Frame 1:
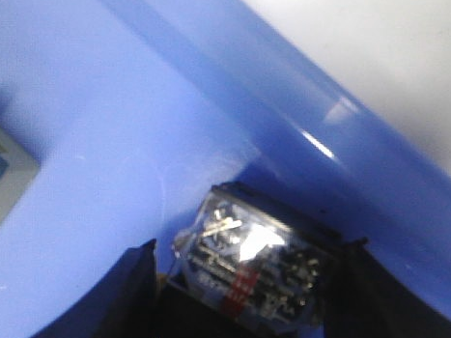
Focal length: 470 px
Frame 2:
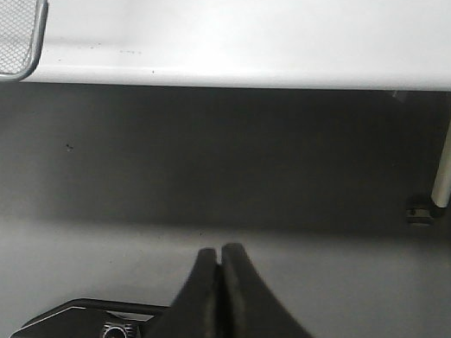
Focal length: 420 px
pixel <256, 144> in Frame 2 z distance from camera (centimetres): 100
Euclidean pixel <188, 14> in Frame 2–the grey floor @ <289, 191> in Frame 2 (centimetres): 65
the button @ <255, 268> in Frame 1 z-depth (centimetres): 11
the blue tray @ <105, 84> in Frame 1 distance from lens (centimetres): 14
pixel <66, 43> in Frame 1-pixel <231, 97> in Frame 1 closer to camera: pixel <231, 97> in Frame 1
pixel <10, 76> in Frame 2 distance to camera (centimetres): 33
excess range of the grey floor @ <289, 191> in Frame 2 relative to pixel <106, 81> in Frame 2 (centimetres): 60
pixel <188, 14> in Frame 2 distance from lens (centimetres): 39
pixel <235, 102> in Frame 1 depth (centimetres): 12
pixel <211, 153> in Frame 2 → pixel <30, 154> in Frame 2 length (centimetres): 43
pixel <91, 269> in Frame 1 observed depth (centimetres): 15
